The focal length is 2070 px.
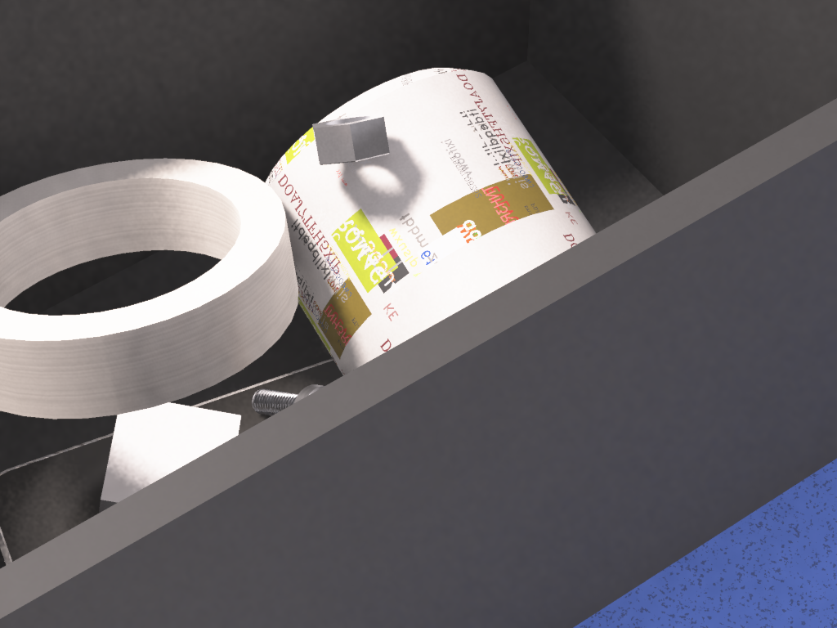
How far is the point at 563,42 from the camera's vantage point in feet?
2.34

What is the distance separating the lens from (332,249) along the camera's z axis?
0.58m

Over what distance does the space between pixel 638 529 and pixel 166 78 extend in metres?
0.20

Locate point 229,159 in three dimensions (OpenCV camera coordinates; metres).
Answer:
(-0.062, -0.051, 0.678)

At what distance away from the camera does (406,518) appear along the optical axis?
0.49 m

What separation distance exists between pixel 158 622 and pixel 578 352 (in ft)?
0.38

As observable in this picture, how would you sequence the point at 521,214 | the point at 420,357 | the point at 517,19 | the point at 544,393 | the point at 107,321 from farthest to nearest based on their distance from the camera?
the point at 517,19 > the point at 521,214 > the point at 107,321 > the point at 544,393 > the point at 420,357

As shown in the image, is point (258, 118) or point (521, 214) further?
point (258, 118)

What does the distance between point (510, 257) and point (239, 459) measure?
0.480 feet

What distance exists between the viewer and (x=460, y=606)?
548mm

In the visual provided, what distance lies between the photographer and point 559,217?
57.9 cm

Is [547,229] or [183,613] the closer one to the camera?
[183,613]

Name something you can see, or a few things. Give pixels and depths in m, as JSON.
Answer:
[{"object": "nut", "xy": [351, 139], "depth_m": 0.553}]

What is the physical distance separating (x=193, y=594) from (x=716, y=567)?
0.21 m

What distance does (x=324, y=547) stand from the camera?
1.573ft

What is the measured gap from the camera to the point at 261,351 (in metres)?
0.55

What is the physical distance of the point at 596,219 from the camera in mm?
697

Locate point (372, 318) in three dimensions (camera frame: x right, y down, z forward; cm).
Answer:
(-1.3, 0.1, 57.1)
